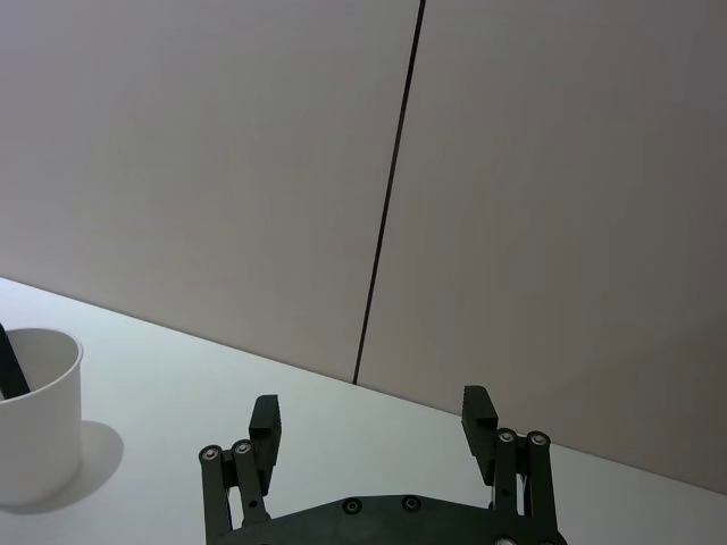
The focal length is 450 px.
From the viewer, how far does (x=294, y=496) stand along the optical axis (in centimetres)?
41.6

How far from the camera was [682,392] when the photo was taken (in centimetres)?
47.9

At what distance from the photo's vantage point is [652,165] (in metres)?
0.407

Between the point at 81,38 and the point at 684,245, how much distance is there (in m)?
0.670

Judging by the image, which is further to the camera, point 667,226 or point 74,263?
point 74,263

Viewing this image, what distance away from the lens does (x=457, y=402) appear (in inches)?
21.55

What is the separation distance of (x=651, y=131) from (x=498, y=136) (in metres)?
0.133

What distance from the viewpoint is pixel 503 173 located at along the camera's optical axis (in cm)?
44.1

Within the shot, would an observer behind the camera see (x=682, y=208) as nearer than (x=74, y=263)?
Yes

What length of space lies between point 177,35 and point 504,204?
0.385 meters

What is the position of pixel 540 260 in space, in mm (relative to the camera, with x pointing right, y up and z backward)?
(182, 13, -464)

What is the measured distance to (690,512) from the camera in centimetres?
49.3

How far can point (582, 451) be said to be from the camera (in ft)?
1.746

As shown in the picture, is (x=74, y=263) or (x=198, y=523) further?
(x=74, y=263)

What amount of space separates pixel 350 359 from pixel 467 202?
243mm

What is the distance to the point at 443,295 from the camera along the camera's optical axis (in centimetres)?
50.5

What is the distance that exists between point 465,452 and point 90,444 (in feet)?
1.261

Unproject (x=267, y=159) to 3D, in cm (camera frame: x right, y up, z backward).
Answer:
(-10.9, 12.6, -49.4)

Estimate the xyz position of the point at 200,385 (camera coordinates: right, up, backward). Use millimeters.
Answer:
(-190, -130, -511)

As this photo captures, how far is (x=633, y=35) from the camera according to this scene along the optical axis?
1.230 ft

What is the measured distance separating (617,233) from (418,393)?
0.289 m
